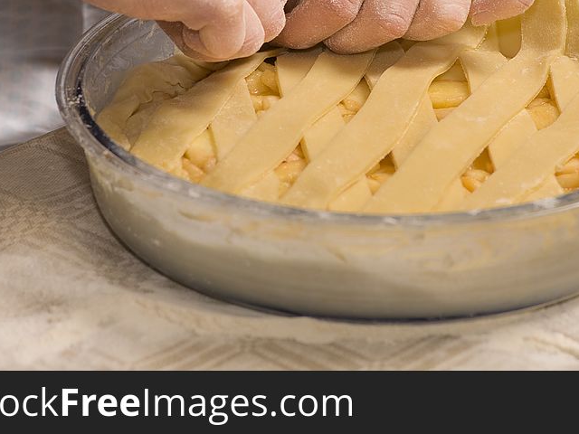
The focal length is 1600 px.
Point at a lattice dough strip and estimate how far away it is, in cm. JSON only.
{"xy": [480, 111], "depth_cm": 70.2}
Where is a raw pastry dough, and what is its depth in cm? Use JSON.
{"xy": [410, 114], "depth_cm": 70.4}
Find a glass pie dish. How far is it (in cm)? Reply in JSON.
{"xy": [378, 241], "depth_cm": 61.0}
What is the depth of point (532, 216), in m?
0.611
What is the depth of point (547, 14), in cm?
76.9
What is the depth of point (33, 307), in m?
0.654
